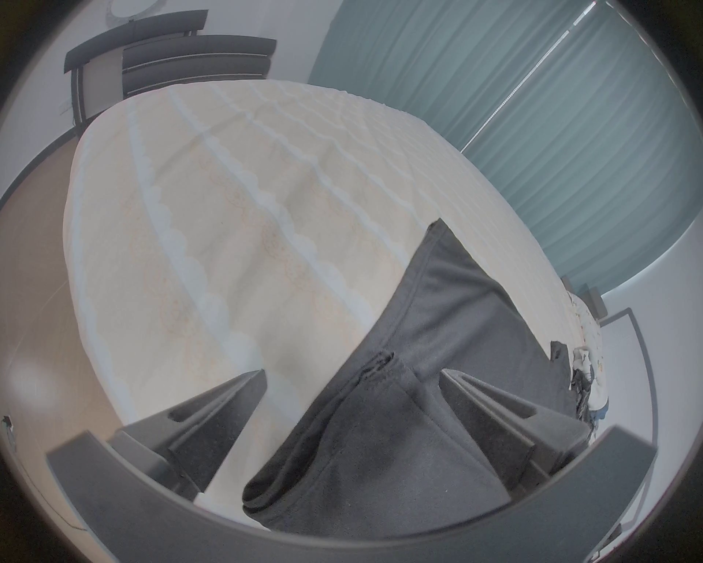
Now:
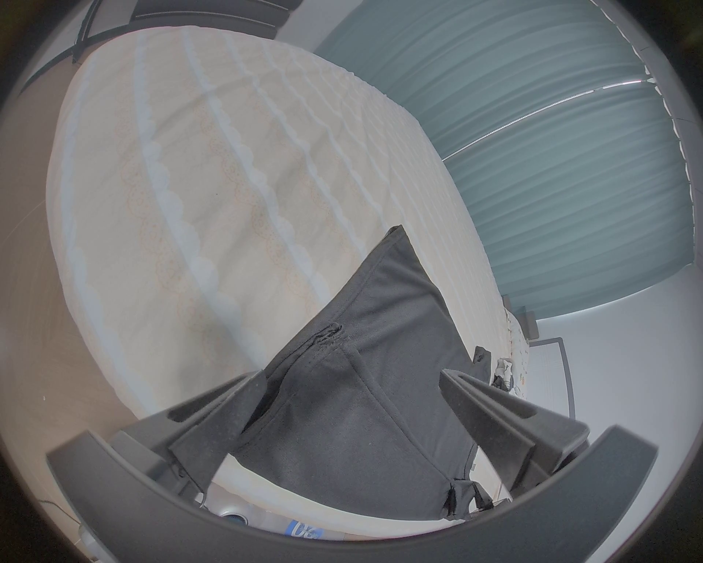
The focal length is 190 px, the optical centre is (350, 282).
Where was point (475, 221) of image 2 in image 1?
[512, 206]
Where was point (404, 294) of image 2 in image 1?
[463, 298]
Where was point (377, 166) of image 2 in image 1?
[396, 166]
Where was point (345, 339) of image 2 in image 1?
[400, 370]
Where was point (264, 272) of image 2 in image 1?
[284, 299]
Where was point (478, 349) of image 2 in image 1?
[553, 344]
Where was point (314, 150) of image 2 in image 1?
[324, 162]
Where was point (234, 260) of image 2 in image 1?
[247, 291]
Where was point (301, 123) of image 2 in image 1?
[304, 141]
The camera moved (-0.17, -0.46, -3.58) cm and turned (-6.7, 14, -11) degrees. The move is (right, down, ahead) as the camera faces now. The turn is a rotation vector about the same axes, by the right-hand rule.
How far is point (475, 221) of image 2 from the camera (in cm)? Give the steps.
In image 1: (512, 206)
Lens distortion: too large to triangulate
Depth by eye ≈ 133.5 cm
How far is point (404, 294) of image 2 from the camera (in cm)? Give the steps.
In image 1: (463, 298)
Lens distortion: too large to triangulate
Depth by eye ≈ 24.8 cm
